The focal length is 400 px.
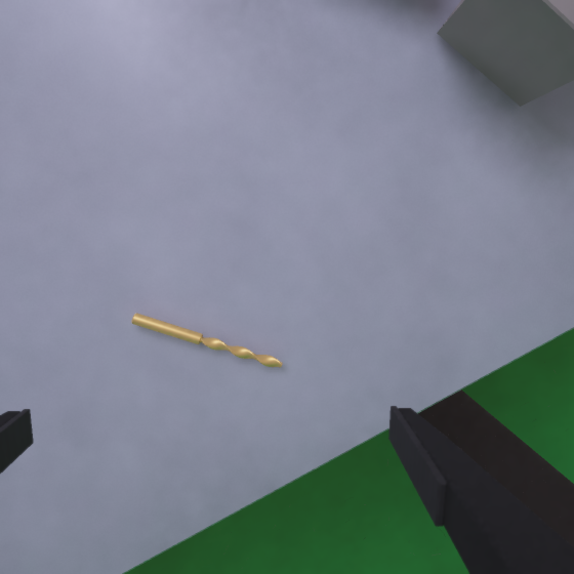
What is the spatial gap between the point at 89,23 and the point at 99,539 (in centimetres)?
27.4

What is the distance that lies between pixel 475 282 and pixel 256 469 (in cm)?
16.0

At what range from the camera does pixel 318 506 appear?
0.586 metres

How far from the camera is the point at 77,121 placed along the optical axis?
7.85 inches

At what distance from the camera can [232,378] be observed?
221mm

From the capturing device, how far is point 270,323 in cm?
21.8

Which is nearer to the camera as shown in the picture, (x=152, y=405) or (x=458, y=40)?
(x=458, y=40)

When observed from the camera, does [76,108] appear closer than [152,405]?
Yes

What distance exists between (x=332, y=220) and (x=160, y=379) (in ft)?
0.414

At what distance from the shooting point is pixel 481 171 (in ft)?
0.692

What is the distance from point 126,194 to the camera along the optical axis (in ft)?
0.673

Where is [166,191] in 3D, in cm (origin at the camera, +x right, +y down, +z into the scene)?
(-6.1, -4.9, 20.6)

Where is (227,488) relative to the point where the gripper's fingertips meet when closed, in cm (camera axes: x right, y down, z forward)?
(-1.4, 7.8, 12.1)

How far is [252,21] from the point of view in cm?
19.6

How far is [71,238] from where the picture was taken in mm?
207

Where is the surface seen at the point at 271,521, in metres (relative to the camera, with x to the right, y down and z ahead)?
(-0.024, 0.355, 0.612)

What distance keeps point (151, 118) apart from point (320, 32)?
9.3 centimetres

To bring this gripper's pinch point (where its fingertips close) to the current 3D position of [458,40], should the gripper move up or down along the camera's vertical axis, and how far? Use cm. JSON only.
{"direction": "up", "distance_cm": 15.6}

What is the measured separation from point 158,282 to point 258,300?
5.4 cm

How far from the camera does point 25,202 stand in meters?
0.204

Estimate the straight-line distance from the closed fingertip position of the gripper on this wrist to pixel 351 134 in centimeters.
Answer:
15.8

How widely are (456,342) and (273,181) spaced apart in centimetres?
13.3

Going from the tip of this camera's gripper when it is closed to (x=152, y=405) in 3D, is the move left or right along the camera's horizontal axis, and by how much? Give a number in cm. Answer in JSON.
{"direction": "left", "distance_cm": 5.4}

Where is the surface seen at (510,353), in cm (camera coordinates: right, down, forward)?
(12.5, 3.7, 22.6)
